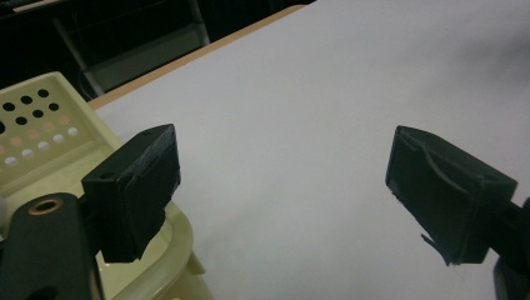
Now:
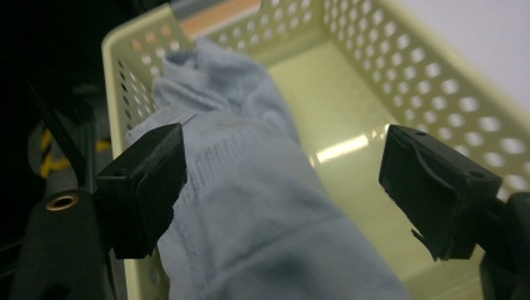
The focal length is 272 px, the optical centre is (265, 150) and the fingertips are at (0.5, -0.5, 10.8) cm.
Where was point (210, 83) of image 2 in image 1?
out of view
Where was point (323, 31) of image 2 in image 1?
[94, 142]
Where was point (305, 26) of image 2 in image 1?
[76, 141]
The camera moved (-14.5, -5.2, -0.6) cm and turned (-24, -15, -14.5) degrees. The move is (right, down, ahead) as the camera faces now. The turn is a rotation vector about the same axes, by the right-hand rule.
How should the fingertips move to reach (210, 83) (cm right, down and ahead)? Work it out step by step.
In image 1: out of view, so can't triangulate
Depth ≈ 26.7 cm
Right of the camera = (x - centre x) * depth / focal length = (210 - 265) * 26.7 / 272 = -5.4 cm
Down from the camera = (y - centre y) * depth / focal length = (83 - 150) * 26.7 / 272 = -6.6 cm
From the fingertips = (right, down, depth) - fingertips = (-5.4, -6.6, 26.7) - (0.5, -0.5, 10.8) = (-5.9, -6.1, 15.9) cm
Would the fingertips close on that exact spot? no
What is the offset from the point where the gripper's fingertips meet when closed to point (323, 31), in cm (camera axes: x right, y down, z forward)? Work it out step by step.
In image 1: (94, 142)
Lens distortion: small
Without the rotation = (94, 142) rotated by (24, 15, 14.5) degrees = (188, -8)
Shift in x = 188 - 323 = -135 px
Pixels from centre = 188 - 265 = -77 px
Depth = (focal length * move right - pixels from centre * move ahead) / shift = (272 * (-14.5) - (-77) * (-0.6)) / (-135) = (-3944 - 46.2) / (-135) = -3990.2 / (-135) = 29.6 cm
Right of the camera = (x - centre x) * depth / focal length = (323 - 265) * 29.6 / 272 = 6.3 cm
Down from the camera = (y - centre y) * depth / focal length = (31 - 150) * 29.6 / 272 = -13.0 cm
From the fingertips = (right, down, depth) - fingertips = (6.3, -13.0, 29.6) - (0.5, -0.5, 10.8) = (5.8, -12.5, 18.8) cm
Would the fingertips close on that exact spot? no
